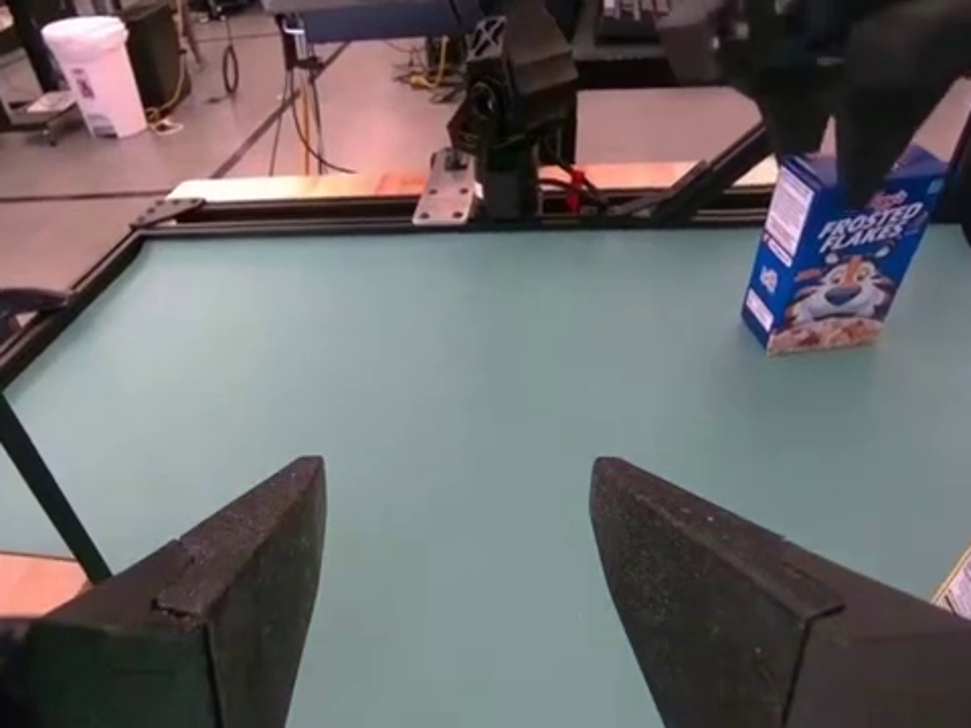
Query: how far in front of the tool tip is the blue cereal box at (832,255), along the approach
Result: The forward offset of the blue cereal box at (832,255) from the gripper's fingertips along the gripper's pointing direction is 11.2 inches.
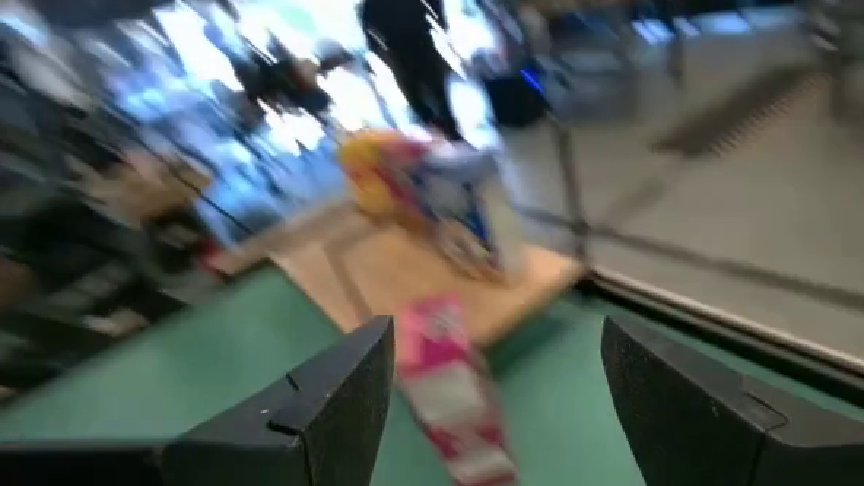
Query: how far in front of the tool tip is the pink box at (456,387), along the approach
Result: The forward offset of the pink box at (456,387) from the gripper's fingertips along the gripper's pointing direction is 5.1 inches.
